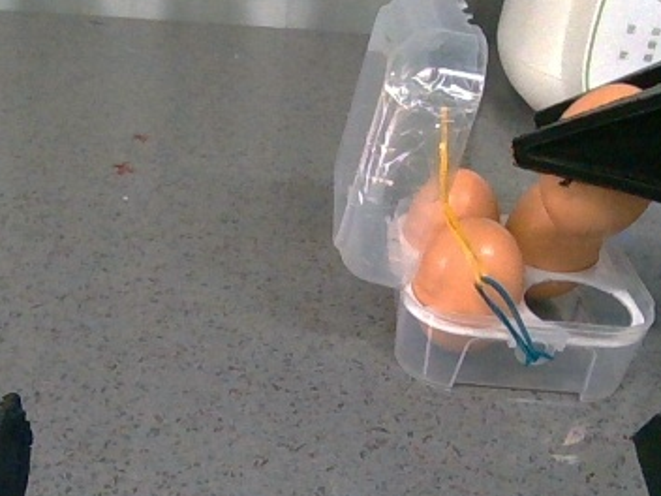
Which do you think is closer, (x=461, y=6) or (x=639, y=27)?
(x=461, y=6)

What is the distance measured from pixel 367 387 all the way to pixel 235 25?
545 mm

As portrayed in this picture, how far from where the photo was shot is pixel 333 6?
743mm

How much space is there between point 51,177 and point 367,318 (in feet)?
0.714

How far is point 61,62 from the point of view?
618 mm

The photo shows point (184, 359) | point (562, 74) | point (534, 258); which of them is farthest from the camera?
point (562, 74)

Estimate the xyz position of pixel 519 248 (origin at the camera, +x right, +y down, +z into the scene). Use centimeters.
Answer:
(7.3, 0.1, 30.0)

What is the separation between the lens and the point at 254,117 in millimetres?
542

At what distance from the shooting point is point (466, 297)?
283 millimetres

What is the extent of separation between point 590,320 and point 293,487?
140mm

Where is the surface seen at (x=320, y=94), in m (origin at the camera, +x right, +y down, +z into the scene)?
(-0.009, -0.120, 0.594)

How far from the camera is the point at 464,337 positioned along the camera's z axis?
285 mm

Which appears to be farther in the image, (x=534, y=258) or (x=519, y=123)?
(x=519, y=123)

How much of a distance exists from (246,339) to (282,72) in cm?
37.0

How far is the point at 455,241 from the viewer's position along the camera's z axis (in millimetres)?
287

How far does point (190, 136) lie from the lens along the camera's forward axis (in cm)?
50.3

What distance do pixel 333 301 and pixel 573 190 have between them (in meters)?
0.116

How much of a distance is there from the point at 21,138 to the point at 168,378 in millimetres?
263

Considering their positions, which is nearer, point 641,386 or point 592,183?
point 592,183

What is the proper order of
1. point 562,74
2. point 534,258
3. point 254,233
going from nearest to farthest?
1. point 534,258
2. point 254,233
3. point 562,74

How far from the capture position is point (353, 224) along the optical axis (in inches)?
10.85

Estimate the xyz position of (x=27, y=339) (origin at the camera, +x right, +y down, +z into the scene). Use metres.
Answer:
(-0.127, 0.038, 0.304)

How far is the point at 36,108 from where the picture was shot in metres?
0.525
